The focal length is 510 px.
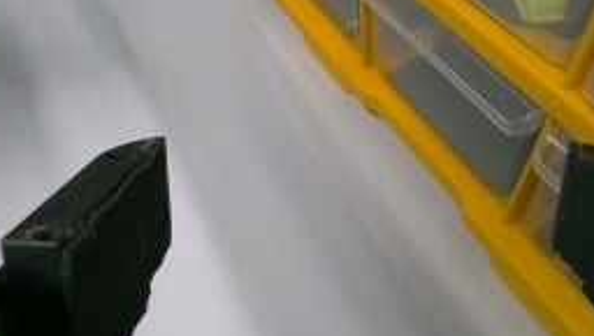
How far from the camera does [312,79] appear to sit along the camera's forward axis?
0.338 meters

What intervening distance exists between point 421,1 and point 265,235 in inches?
5.81

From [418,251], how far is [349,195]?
0.049m

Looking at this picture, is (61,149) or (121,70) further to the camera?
(121,70)

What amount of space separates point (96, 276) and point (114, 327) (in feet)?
0.036

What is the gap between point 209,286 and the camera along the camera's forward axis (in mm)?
269

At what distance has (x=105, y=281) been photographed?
0.245 ft

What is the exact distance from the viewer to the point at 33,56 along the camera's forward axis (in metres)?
0.387

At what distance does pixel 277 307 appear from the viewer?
10.18 inches

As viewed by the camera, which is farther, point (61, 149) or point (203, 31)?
point (203, 31)

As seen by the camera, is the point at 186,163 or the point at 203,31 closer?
the point at 186,163

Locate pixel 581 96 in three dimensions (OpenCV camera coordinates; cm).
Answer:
(9.2, -2.3, 15.8)

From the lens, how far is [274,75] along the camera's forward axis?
345 millimetres

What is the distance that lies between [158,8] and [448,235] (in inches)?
11.27

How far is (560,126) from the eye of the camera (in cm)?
16.9

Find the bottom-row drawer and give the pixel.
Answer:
[448,98]

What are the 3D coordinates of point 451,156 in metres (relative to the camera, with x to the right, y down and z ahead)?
(0.081, -0.006, 0.263)

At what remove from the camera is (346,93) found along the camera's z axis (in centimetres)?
32.7
